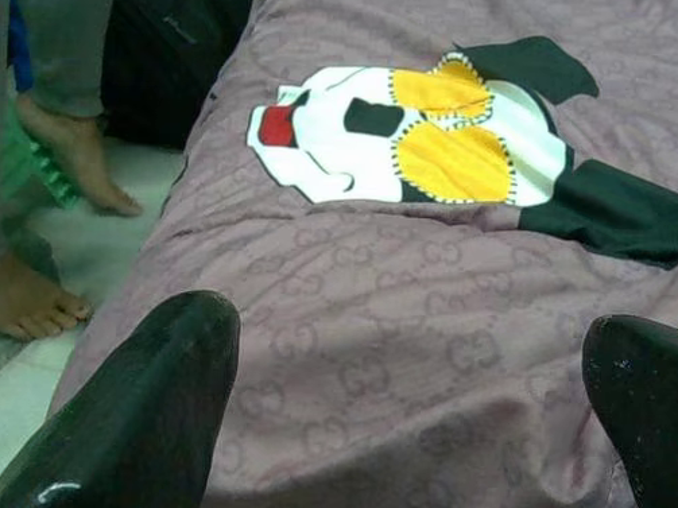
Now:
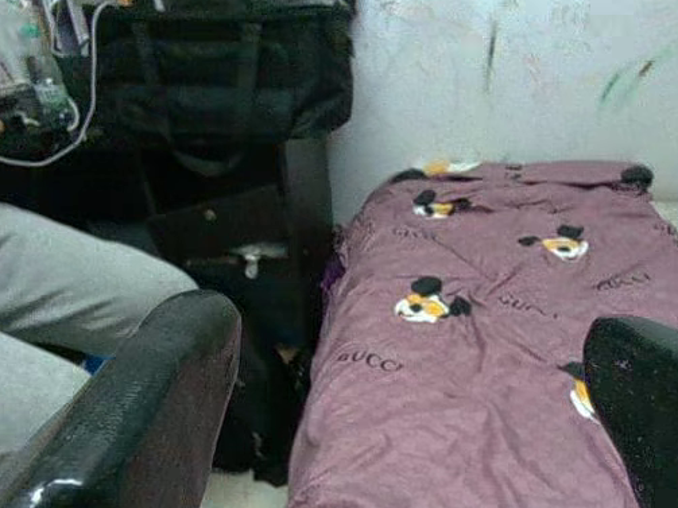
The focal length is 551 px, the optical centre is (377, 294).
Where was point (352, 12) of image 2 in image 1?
out of view
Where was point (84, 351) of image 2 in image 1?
out of view
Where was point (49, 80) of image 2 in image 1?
out of view
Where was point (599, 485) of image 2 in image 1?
out of view
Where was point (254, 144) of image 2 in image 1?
out of view
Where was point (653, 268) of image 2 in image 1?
out of view
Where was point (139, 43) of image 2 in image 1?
out of view
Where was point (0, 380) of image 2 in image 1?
out of view
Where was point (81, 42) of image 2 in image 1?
out of view
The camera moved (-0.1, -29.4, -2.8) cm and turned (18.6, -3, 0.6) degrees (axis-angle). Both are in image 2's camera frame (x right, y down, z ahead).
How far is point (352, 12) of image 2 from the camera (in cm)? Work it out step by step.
Same point in image 1: out of view, so can't triangulate
Depth ≈ 124.3 cm
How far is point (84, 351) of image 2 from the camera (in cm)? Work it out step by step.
Same point in image 1: out of view, so can't triangulate
Depth ≈ 75.0 cm
